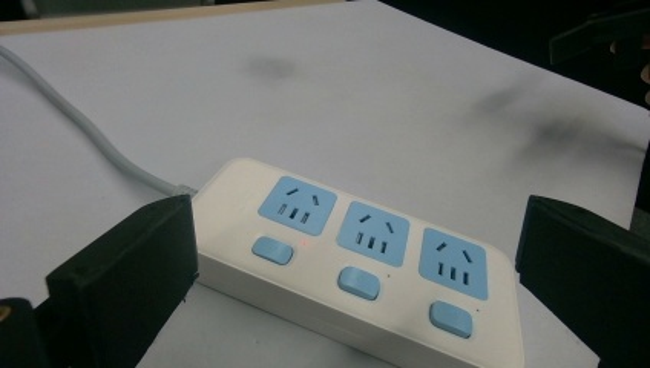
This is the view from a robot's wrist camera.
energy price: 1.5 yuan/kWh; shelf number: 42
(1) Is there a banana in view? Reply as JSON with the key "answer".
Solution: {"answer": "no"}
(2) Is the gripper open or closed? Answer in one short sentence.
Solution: The gripper is open.
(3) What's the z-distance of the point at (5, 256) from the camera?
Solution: ~16.1 centimetres
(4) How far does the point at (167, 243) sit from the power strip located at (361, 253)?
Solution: ~10.3 centimetres
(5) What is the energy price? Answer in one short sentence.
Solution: The energy price is 1.5 yuan/kWh.
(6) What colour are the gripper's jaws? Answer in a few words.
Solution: Black
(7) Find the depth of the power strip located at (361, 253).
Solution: ~16.1 centimetres
